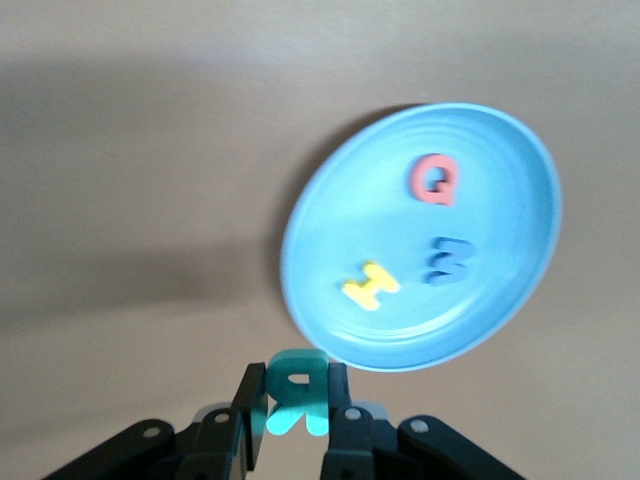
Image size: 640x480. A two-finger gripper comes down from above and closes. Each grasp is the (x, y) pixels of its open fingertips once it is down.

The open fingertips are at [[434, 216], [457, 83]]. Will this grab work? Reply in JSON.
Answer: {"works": true}

